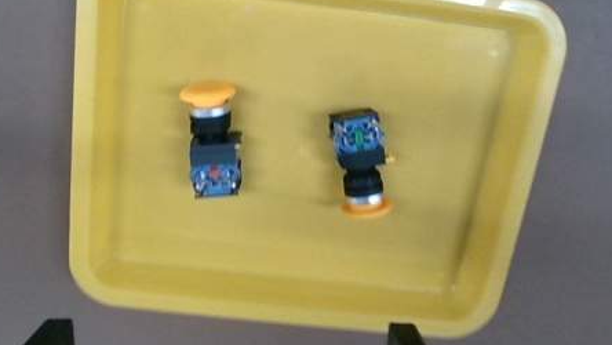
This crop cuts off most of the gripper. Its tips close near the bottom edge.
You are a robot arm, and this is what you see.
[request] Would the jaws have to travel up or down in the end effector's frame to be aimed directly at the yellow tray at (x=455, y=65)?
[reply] Move up.
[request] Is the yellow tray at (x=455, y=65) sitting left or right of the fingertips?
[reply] Right, that's it.
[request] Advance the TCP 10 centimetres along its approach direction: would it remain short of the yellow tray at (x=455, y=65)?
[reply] Yes.
